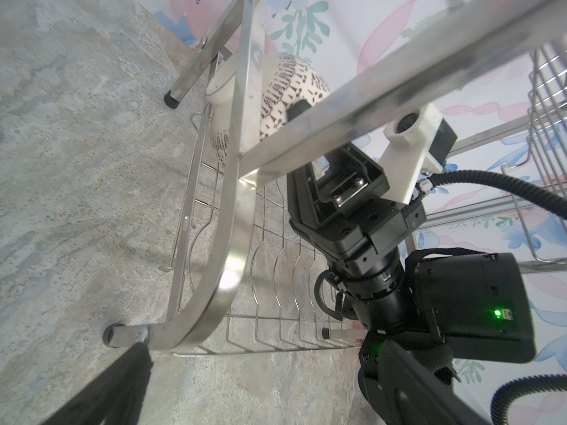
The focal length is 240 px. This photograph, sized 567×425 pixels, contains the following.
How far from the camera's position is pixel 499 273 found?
169 millimetres

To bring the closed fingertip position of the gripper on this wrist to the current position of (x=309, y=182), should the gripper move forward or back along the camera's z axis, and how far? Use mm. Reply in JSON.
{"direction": "forward", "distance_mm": 75}

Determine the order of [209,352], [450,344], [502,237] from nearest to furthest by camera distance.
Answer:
[450,344] < [209,352] < [502,237]

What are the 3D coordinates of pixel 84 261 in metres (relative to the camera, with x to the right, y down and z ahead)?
(-0.149, 0.034, 0.166)

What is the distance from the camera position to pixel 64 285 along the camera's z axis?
0.15m

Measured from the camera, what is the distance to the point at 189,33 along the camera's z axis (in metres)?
0.30

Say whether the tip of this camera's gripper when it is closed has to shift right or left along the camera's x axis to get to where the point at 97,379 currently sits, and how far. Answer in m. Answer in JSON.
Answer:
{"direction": "left", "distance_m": 0.050}

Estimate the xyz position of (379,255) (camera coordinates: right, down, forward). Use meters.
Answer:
(0.060, 0.025, 0.155)

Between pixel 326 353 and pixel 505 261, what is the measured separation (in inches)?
11.10

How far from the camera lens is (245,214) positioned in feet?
0.33

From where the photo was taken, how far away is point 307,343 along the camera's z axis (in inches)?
13.64

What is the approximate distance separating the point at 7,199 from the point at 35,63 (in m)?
0.10

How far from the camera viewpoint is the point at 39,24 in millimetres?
179

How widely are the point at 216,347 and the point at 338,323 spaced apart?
25.5 centimetres

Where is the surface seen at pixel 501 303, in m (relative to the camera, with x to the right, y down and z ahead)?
(0.139, 0.055, 0.163)

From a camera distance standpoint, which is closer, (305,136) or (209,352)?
(305,136)

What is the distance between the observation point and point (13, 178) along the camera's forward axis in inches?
5.79

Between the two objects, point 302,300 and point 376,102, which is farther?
point 302,300

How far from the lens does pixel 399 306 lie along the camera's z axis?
0.662 feet

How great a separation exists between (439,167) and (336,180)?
0.09 m

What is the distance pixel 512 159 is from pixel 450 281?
555 millimetres

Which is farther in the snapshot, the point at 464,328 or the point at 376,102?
the point at 464,328

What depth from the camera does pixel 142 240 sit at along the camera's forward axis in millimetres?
202

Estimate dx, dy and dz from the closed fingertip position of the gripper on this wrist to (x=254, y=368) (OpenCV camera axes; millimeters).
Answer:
(-26, 112, 169)

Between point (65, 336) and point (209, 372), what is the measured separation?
0.12 m

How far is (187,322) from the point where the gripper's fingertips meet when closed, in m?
0.03

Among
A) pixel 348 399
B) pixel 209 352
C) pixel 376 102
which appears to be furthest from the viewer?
pixel 348 399
